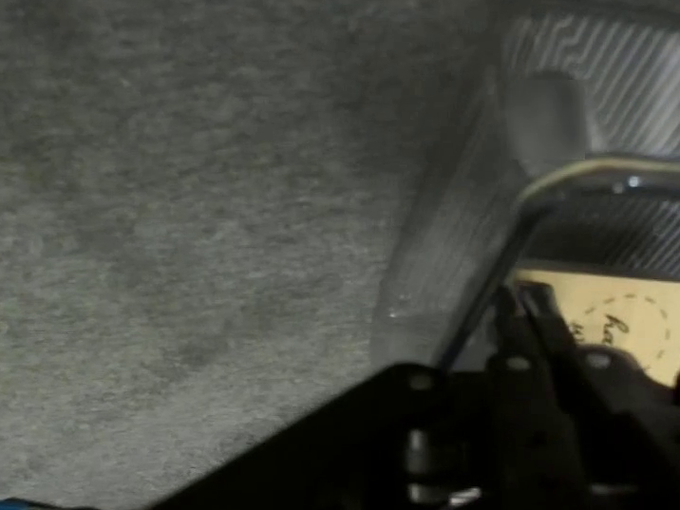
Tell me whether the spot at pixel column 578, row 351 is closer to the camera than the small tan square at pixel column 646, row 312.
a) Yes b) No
a
